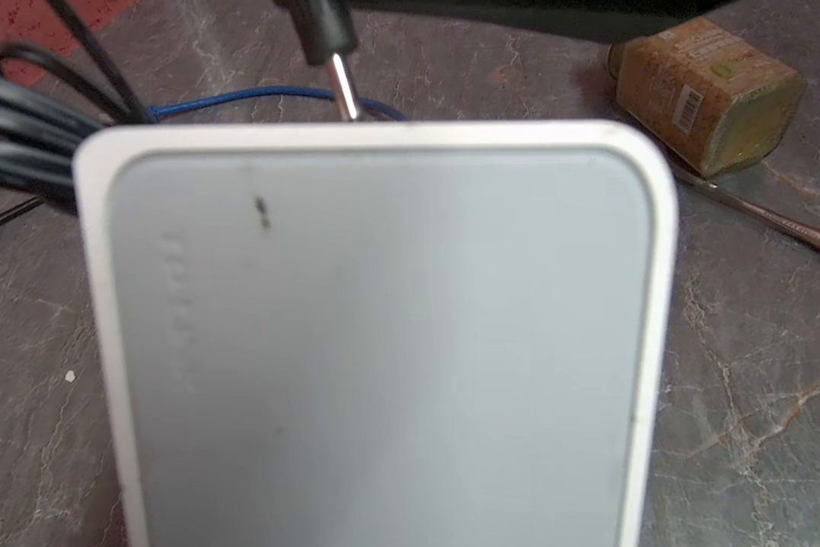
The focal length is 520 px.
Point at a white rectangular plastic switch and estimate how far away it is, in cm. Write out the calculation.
Position in the image: (381, 385)
Endpoints: (113, 438), (653, 431)
Span in pixels = √((653 - 113)² + (438 - 431)²) = 540 px
Real span ≈ 6.9 cm
Depth = focal length · real span / span in pixels = 520 · 6.9 / 540 = 6.6 cm
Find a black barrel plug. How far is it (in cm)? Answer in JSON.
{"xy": [327, 30], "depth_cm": 7.1}
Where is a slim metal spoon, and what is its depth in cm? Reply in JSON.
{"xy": [799, 231], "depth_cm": 26.2}
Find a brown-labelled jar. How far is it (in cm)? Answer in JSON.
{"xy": [709, 100], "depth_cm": 27.0}
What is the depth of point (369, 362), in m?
0.063
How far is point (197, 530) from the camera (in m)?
0.068
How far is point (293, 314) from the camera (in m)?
0.062
